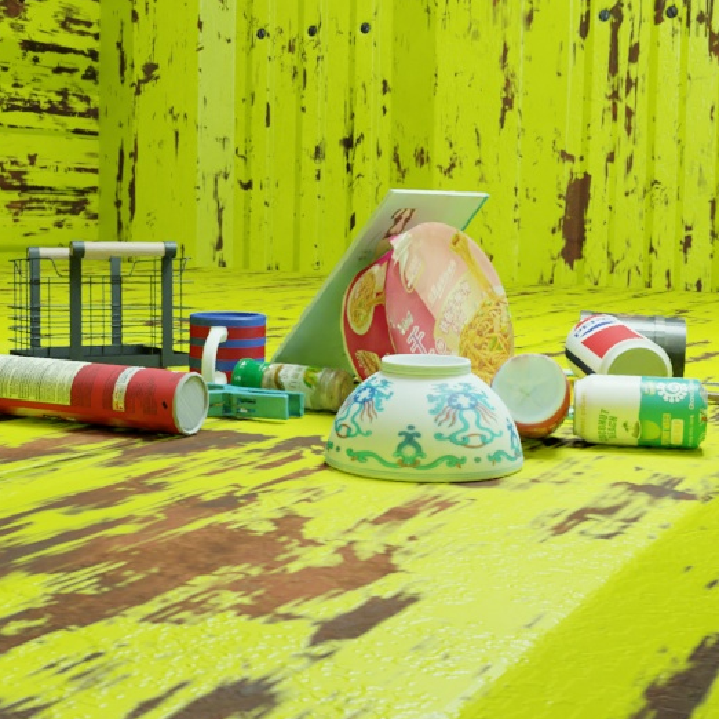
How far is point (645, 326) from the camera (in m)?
1.30
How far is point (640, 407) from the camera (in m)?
0.97
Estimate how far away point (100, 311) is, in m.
1.31
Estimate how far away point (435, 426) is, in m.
0.88
